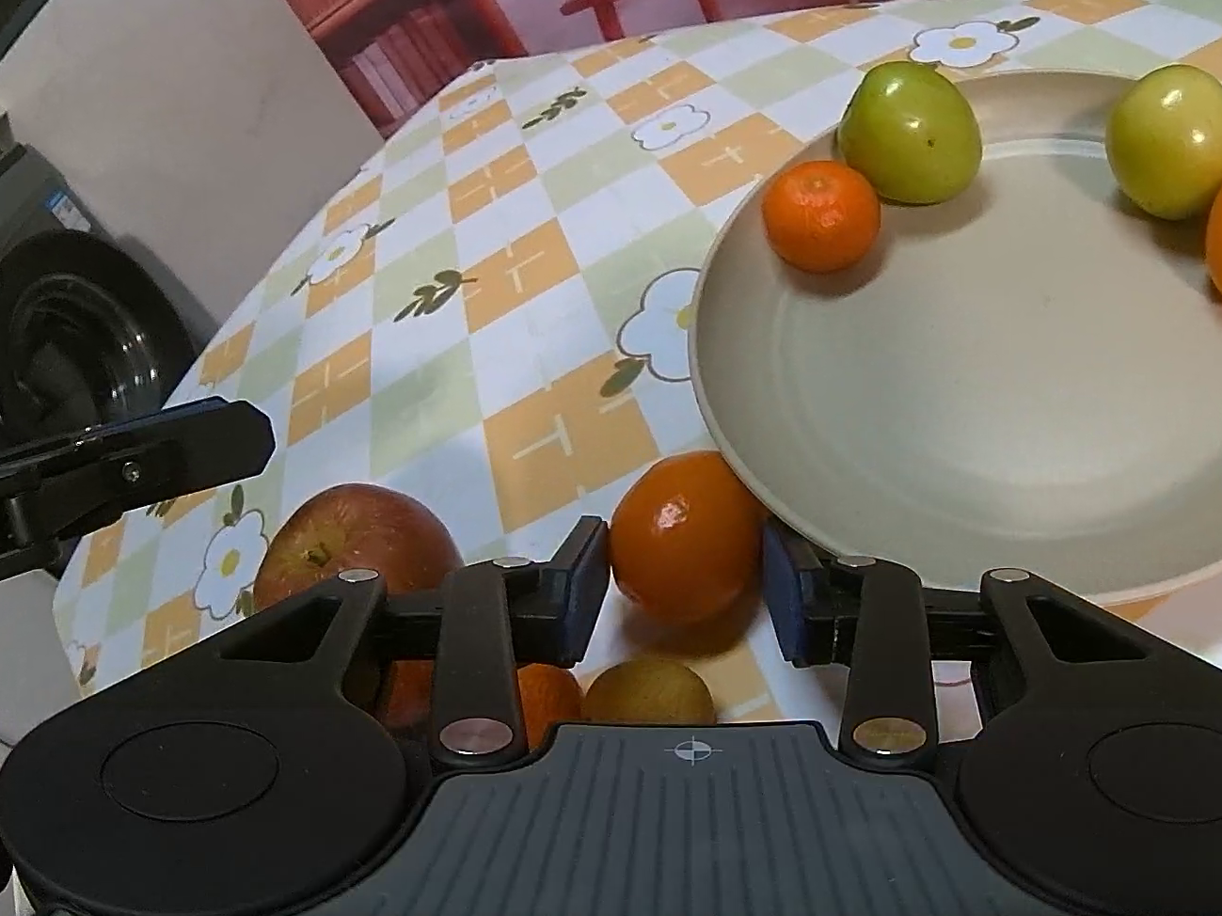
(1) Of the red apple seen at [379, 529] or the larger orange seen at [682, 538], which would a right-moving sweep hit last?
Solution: the larger orange
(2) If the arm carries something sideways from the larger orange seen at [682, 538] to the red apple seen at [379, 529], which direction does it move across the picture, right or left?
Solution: left
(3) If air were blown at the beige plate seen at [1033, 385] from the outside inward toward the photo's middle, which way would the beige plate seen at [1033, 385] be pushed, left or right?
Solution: left
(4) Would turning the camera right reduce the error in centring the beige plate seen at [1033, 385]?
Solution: yes
